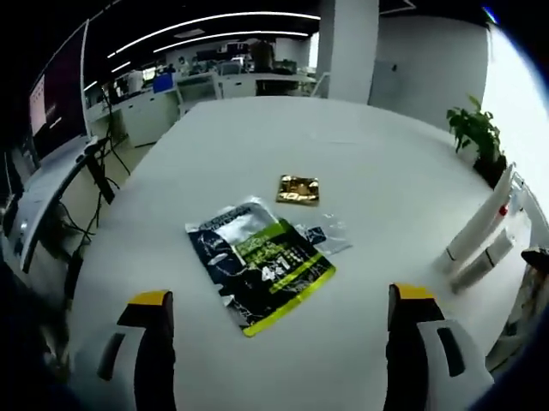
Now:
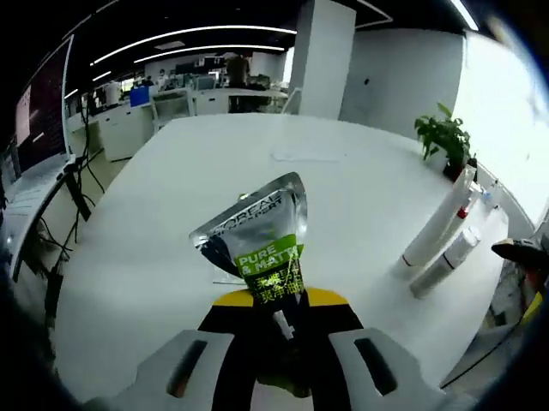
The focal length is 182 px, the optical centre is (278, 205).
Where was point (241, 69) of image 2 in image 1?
[266, 55]
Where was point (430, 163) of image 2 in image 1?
[461, 155]
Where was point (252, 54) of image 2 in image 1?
[276, 40]
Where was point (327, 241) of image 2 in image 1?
[371, 229]
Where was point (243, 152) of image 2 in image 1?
[277, 133]
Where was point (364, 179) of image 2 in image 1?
[402, 166]
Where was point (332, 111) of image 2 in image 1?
[361, 96]
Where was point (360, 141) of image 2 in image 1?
[394, 128]
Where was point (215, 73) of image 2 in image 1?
[239, 58]
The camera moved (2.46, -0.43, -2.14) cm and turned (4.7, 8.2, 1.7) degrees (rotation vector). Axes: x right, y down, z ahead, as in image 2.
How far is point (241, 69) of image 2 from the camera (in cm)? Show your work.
In image 1: (266, 55)
Lens distortion: too large to triangulate
Depth ≈ 319.2 cm
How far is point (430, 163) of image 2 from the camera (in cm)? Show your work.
In image 1: (461, 155)
Lens distortion: too large to triangulate
Depth ≈ 74.3 cm
